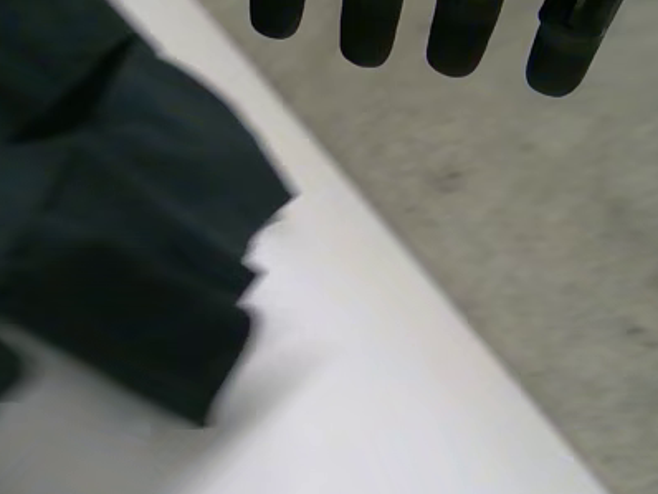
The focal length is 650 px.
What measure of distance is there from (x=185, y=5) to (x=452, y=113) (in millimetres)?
278

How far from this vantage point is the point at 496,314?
0.606 m

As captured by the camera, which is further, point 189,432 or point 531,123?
point 531,123

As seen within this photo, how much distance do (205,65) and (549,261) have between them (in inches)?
13.43

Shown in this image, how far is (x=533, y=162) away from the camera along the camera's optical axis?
0.577m

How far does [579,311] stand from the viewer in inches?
22.78

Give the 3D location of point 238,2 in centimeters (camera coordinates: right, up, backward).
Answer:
(-9.1, 24.2, -65.7)

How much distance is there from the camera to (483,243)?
1.976 ft

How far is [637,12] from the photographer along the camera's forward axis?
534 mm

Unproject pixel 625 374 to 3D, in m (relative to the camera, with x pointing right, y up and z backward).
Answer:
(0.247, -0.108, -0.570)

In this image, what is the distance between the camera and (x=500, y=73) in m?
0.578

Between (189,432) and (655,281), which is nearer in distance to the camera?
(189,432)

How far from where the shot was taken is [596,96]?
0.553 metres

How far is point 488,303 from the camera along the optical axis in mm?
608

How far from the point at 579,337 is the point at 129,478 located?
0.465m

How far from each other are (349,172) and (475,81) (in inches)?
5.41

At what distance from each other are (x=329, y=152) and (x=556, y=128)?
201 mm

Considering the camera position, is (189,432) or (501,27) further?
(501,27)

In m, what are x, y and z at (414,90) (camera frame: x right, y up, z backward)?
(0.074, 0.140, -0.608)

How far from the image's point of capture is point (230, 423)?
0.261 meters

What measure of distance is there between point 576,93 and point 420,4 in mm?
153
